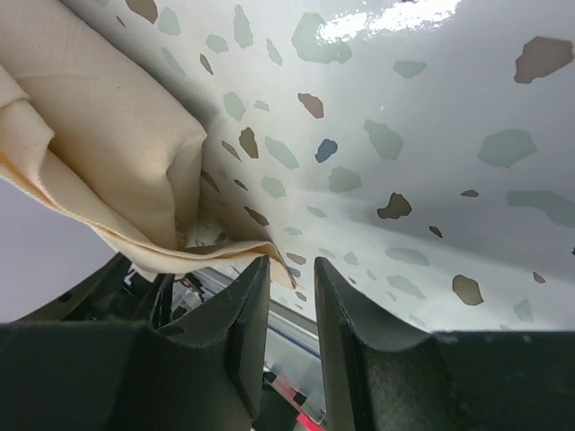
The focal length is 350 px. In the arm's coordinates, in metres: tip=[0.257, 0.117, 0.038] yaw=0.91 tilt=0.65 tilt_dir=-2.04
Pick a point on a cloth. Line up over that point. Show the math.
Cloth: pixel (99, 143)
Spot straight below the gripper: (333, 213)
Gap right in the picture ≈ -0.094 m
Gap up in the picture ≈ 0.026 m
Picture right, in the arm's axes = (cos(yaw), sin(yaw)) = (cos(0.91), sin(0.91)) = (0.614, 0.790)
Picture up, in the arm's axes = (-sin(yaw), cos(yaw)) = (-0.790, 0.614)
Move = gap right × picture right + gap up × picture up = -0.094 × (0.614, 0.790) + 0.026 × (-0.790, 0.614) = (-0.078, -0.058) m
Goal = tip + move = (0.257, 0.117) + (-0.078, -0.058) = (0.179, 0.059) m
Distance to move = √((-0.078)² + (-0.058)²) = 0.097 m
Lined up to begin with (within 0.02 m)? 0.097 ≥ 0.02, so no
